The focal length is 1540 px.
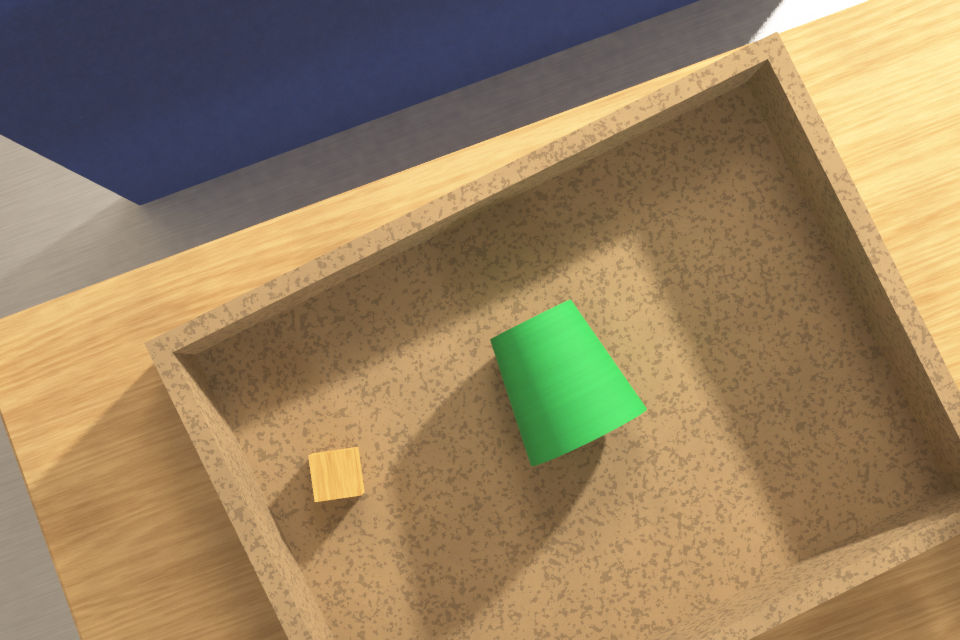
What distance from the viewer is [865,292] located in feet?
2.99

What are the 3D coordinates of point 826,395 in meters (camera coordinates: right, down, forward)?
(0.212, 0.046, 0.940)

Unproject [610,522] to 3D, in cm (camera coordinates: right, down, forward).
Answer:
(7.9, 12.3, 93.7)

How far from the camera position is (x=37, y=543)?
5.702 feet

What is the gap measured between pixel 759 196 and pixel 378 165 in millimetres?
866

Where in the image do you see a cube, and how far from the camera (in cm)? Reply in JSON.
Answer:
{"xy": [336, 474], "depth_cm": 91.0}

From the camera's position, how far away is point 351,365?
94.0 centimetres

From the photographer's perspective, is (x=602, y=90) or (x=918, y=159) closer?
(x=918, y=159)

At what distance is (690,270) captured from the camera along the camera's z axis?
37.12 inches

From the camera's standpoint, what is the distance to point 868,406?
0.94 metres

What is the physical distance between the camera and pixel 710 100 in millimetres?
947

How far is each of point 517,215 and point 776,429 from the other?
205mm

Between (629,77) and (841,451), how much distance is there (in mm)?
896

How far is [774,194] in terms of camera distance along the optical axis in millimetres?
945

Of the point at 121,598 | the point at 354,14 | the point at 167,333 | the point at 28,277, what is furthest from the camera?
the point at 28,277

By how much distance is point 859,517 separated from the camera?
93.7 cm

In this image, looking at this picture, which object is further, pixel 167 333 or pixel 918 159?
pixel 918 159

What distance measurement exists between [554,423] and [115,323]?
0.923ft
